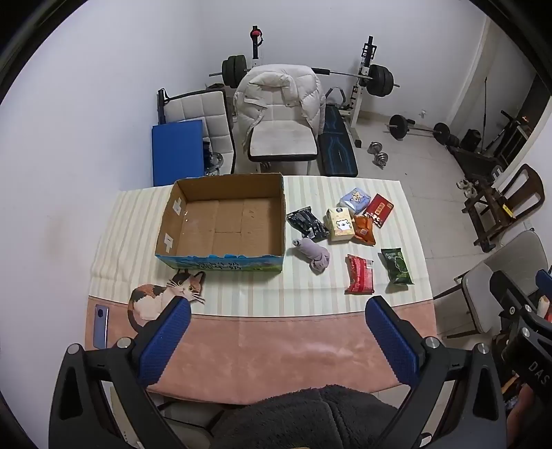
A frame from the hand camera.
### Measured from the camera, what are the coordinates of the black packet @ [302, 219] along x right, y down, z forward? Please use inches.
[3.0, -1.8, 24.6]

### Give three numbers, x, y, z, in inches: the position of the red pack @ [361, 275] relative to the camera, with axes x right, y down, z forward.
[9.0, 4.3, 21.0]

